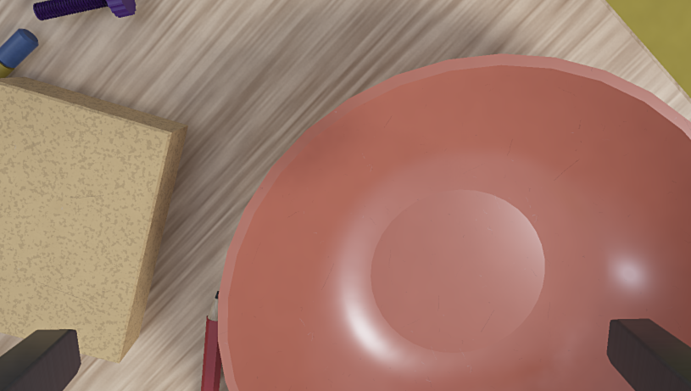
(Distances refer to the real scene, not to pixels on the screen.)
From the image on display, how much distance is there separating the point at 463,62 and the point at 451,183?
65 millimetres

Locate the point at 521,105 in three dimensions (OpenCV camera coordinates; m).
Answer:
(0.056, -0.029, 0.176)

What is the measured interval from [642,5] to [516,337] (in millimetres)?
844

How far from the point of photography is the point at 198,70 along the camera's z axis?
20.0cm

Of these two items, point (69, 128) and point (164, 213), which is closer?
point (69, 128)

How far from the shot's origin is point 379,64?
0.655 ft

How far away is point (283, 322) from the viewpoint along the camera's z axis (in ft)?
0.645

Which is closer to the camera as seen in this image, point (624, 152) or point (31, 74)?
point (624, 152)

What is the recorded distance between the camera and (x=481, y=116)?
0.184 meters

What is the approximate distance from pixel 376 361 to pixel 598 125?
12.1 cm

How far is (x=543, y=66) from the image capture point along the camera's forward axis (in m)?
0.149

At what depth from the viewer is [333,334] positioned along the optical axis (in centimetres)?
21.3

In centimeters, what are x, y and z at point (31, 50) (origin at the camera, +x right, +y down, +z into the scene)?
(-11.0, -5.1, 19.4)

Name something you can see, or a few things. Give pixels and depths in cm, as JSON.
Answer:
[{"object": "box", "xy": [75, 212], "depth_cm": 19.0}, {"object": "bowl", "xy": [468, 239], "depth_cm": 21.2}, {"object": "bolt", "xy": [86, 4], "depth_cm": 18.6}]

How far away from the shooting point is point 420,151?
19.6cm

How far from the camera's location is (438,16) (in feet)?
0.642

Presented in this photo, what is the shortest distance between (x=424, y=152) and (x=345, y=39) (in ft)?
0.162
